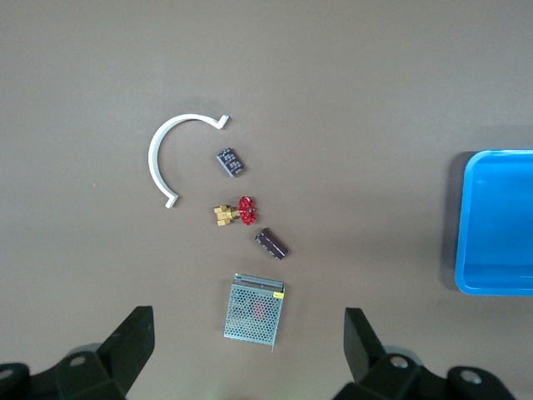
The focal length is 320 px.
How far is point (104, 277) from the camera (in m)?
0.645
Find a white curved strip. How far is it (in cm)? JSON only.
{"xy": [219, 124], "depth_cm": 56.5}
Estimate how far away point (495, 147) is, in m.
0.576
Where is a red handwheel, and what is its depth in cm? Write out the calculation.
Pixel: (246, 210)
Edges: (247, 197), (247, 224)
Apparent span = 224 - 197 = 27 px
True span ≈ 4.9 cm
Distance from the camera = focal length * true span / apparent span = 320 * 4.9 / 27 = 58.1 cm
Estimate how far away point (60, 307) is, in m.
0.659
